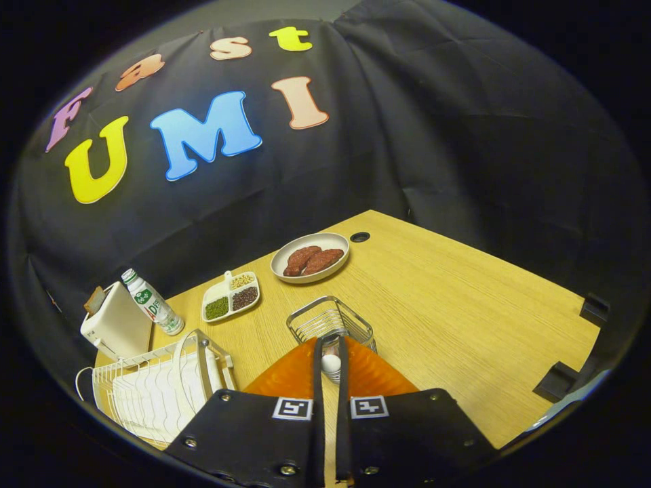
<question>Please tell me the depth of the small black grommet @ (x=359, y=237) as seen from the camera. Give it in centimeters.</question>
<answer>58.2</answer>
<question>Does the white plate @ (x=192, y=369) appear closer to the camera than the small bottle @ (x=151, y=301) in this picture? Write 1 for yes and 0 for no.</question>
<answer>1</answer>
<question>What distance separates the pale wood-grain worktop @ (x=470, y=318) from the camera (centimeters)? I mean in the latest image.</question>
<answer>24.8</answer>
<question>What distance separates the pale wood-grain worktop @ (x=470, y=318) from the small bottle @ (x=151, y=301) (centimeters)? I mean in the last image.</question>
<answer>56.2</answer>
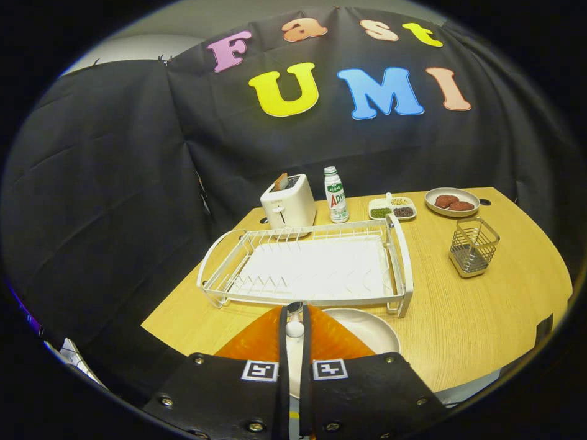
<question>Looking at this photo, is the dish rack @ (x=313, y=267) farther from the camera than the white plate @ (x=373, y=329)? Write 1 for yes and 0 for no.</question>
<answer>1</answer>
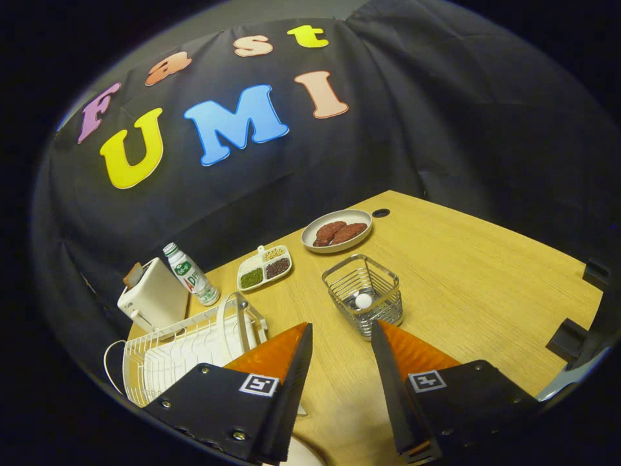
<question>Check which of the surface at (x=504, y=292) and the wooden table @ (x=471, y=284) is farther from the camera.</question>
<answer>wooden table @ (x=471, y=284)</answer>
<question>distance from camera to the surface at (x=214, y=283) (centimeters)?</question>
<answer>56.0</answer>
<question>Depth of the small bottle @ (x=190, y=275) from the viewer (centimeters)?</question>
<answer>41.2</answer>
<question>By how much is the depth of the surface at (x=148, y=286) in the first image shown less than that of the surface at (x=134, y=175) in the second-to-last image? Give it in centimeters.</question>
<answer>35.6</answer>
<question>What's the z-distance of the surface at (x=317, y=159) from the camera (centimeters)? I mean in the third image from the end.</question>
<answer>78.3</answer>
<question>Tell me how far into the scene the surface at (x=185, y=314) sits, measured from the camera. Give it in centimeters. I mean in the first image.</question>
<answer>44.6</answer>
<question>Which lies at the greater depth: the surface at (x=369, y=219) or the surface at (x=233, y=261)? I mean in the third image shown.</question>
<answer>surface at (x=233, y=261)</answer>
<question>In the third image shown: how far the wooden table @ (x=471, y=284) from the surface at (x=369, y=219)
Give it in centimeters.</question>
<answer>32.4</answer>
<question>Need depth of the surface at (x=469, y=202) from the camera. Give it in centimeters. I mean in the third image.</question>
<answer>67.8</answer>
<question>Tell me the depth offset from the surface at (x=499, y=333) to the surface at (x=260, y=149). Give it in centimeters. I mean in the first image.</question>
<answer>48.1</answer>
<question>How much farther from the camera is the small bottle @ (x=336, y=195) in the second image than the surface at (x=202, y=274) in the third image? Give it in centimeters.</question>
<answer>13.0</answer>
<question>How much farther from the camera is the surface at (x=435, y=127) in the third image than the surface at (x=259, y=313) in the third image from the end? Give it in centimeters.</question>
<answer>26.4</answer>
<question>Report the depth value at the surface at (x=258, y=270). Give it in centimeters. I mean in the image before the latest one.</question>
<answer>47.9</answer>
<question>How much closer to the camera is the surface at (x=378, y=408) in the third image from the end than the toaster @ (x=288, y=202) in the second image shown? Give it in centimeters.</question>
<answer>49.2</answer>
